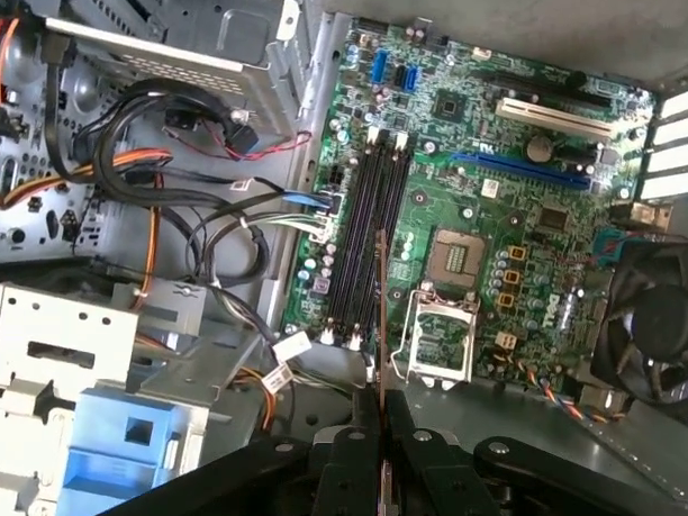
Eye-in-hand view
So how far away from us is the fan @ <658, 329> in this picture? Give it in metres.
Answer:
~0.248 metres.
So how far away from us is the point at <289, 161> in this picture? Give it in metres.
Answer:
~0.343 metres.
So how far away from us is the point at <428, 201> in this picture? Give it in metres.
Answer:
~0.337 metres.
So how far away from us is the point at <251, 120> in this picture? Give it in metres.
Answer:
~0.298 metres.
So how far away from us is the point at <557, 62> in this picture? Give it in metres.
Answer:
~0.332 metres.
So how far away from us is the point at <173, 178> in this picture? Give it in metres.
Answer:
~0.337 metres.
